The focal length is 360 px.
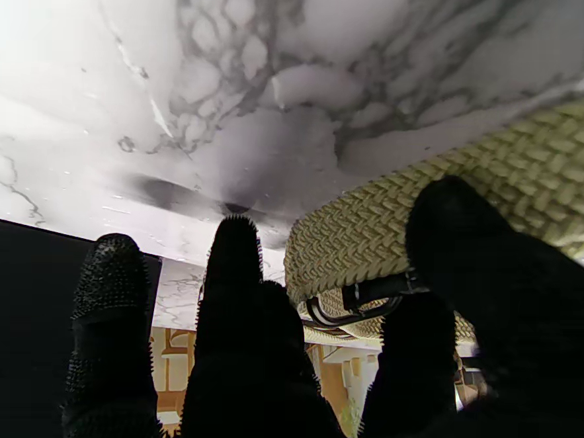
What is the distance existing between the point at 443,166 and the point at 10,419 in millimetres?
185

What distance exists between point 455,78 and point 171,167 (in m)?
0.085

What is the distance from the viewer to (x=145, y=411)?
97 millimetres

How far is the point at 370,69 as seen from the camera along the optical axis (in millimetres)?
78

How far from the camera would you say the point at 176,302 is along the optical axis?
0.330m

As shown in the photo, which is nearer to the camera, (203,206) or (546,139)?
(546,139)

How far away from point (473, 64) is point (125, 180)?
10.9cm

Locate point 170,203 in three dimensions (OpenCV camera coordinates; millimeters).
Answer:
(-47, -6, 141)

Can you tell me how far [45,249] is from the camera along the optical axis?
0.166m

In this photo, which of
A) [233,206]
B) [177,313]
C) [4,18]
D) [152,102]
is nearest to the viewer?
[4,18]

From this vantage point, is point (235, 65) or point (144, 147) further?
point (144, 147)

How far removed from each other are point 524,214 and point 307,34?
66 mm

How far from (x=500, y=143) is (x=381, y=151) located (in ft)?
0.100

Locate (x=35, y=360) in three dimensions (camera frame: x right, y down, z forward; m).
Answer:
(-0.108, 0.060, 0.153)

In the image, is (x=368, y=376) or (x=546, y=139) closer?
(x=546, y=139)

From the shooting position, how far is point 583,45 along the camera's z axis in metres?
0.070

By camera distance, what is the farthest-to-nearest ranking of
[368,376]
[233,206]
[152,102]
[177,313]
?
[368,376], [177,313], [233,206], [152,102]

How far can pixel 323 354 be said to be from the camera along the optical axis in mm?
1064

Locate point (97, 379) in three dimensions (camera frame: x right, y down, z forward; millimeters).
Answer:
(-52, 43, 97)

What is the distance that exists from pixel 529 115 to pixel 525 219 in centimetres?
2.5

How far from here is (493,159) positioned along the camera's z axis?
9.2cm

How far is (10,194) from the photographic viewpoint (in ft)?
0.448

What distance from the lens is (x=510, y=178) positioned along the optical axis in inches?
3.50
